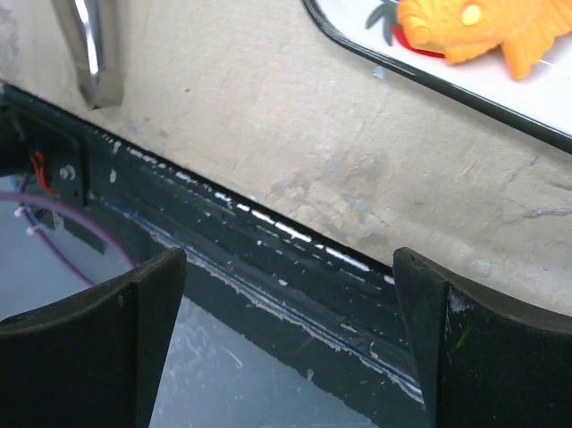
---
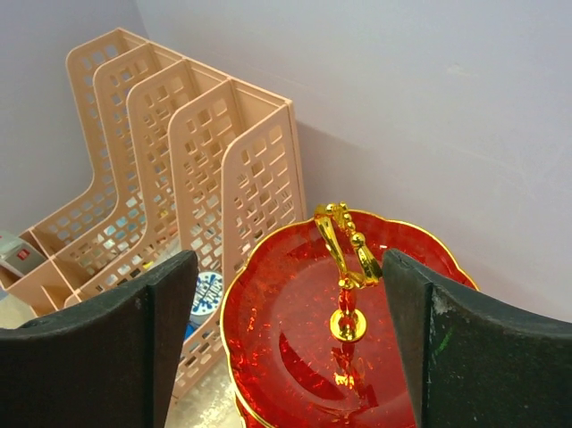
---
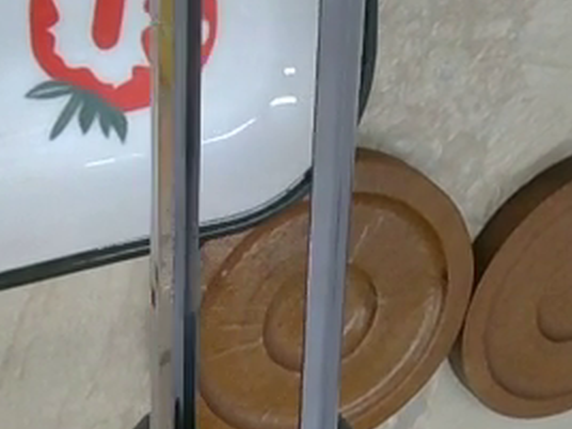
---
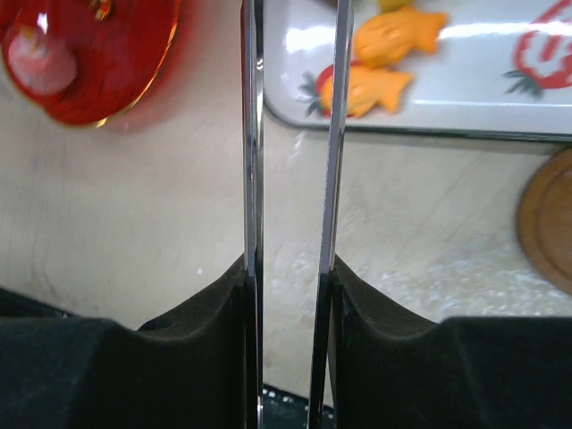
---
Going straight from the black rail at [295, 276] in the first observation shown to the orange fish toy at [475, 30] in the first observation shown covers 17 centimetres.
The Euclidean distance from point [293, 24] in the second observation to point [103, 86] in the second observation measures 24 centimetres.
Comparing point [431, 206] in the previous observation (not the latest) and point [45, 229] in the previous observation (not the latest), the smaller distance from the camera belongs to point [45, 229] in the previous observation (not the latest).
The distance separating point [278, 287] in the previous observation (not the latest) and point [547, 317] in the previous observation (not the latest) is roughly 12 centimetres.
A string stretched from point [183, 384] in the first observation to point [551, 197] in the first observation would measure 36 centimetres.
